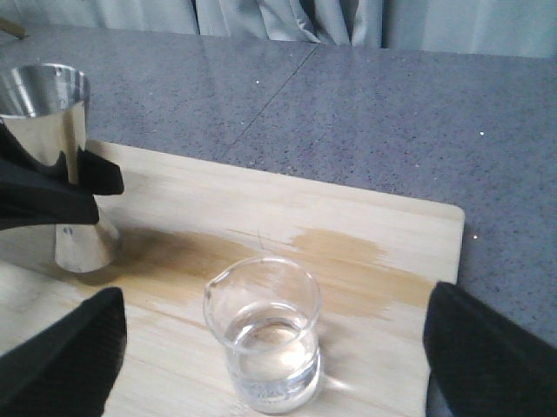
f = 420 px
[request] in the cam frame, jaws up or down toward the jigger at (x=43, y=95)
A. down
B. up
[reply] B
[request] Compared with the jaws, is the jigger at (x=43, y=95) on the left or the right?
A. left
B. right
[reply] A
[request] The jigger at (x=43, y=95): how far in front of the fingers, along the direction the hand points?
A. 11.8 cm
B. 6.1 cm
[reply] A
